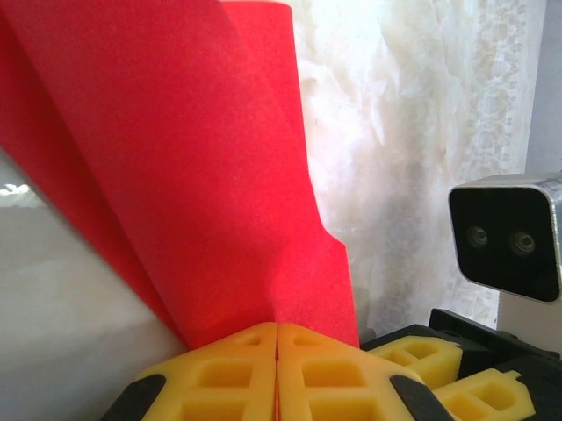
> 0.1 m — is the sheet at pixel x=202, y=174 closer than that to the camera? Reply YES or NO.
YES
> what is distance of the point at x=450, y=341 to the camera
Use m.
Somewhere near 0.119 m.
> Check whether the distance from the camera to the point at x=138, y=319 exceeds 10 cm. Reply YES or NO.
NO
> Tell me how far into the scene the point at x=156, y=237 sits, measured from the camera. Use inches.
The camera is 2.7 in from the point at x=156, y=237.
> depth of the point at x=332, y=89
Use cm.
Roughly 11.2 cm from the viewpoint.
